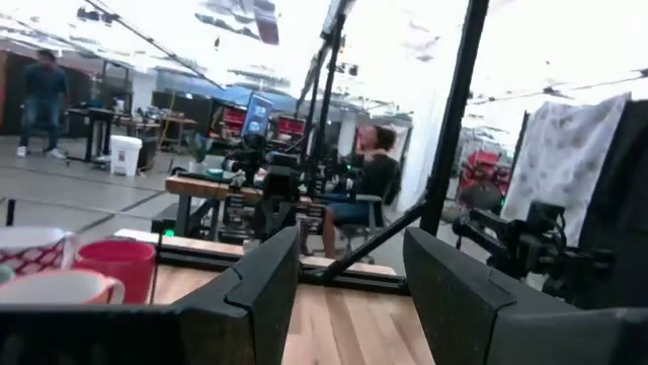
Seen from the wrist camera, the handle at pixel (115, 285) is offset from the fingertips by 10 inches left.
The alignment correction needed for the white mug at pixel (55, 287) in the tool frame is 11 inches left and 6 inches down.
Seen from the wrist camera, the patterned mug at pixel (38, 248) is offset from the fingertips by 14 inches left.
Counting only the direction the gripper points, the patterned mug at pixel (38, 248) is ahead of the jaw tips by 9 inches.
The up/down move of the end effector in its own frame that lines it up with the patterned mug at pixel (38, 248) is 6 inches down.
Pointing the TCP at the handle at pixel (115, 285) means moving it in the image down.
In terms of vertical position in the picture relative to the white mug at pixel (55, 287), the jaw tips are further up.
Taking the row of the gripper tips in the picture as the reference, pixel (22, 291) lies below it.
